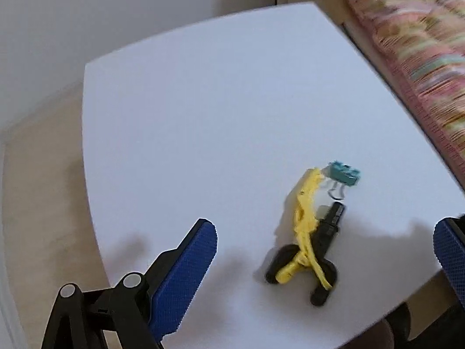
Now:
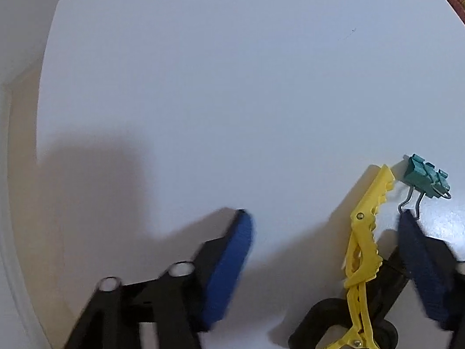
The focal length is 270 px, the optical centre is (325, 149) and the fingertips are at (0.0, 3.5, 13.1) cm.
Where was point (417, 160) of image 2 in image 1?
[337, 164]
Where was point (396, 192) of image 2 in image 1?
[326, 183]
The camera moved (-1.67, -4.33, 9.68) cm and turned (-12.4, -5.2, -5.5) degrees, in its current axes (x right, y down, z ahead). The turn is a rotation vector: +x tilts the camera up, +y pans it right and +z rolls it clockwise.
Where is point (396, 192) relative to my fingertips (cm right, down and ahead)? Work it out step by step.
In image 1: (326, 183)
Lens distortion: small
Without the rotation = (326, 183) rotated by (12.4, 5.2, 5.5) degrees = (350, 126)
Parallax in y = 126 − 192 = -66 px
Pixels from centre = 126 − 149 = -23 px
Depth = (focal length × move down − pixels from centre × move ahead) ÷ parallax = (270 × (-4.33) − (-23) × 9.68) ÷ (-66) = (-1169.1 − (-222.64)) ÷ (-66) = -946.46 ÷ (-66) = 14.3 cm
Right of the camera ≈ 3.9 cm
Down from the camera ≈ 2.4 cm
Offset = (right, down, depth) − fingertips = (3.9, 2.4, 14.3) − (0.0, 3.5, 13.1) = (3.9, -1.1, 1.2) cm
Would the fingertips close on that exact spot? maybe
